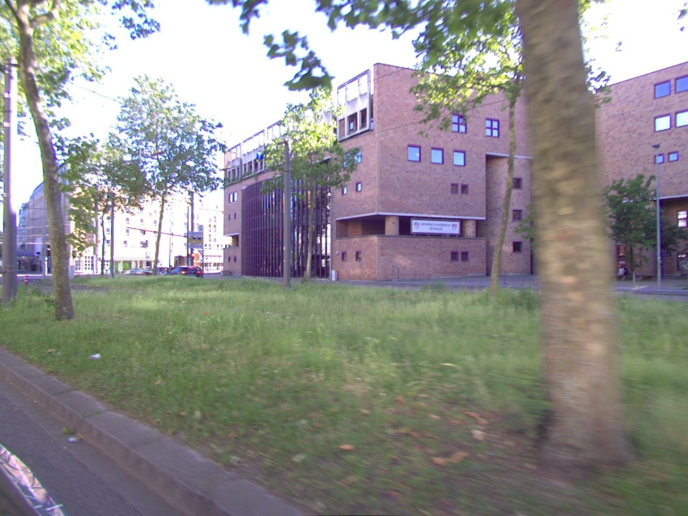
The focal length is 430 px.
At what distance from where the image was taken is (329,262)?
4531 centimetres

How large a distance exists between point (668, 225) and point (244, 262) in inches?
1961

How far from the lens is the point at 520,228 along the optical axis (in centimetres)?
3624

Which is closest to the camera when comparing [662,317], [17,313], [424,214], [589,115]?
[589,115]

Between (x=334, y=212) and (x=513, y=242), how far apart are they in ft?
62.8

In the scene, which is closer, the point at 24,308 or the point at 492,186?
the point at 24,308

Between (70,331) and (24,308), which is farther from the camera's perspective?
(24,308)

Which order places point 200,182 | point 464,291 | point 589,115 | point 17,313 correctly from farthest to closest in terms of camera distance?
1. point 200,182
2. point 464,291
3. point 17,313
4. point 589,115

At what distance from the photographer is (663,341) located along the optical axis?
6.85 metres

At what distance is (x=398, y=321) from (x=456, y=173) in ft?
116

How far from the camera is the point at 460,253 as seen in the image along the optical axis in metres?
42.3

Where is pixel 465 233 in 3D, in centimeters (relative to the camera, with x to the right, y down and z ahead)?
(1244, -246, 4329)

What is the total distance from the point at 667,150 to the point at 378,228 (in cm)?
2982

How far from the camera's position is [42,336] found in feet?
23.8

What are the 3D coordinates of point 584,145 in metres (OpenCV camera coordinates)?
(1.35, -0.61, 2.35)

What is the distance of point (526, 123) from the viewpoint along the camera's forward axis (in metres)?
2.64

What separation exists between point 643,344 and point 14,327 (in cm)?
1134

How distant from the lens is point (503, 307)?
1190 centimetres

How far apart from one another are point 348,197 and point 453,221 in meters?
11.5

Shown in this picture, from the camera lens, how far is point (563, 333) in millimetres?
7393

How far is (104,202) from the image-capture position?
39045mm

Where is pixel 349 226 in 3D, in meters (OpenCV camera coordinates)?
(0.68, -3.27, 45.84)

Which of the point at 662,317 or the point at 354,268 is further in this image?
the point at 354,268
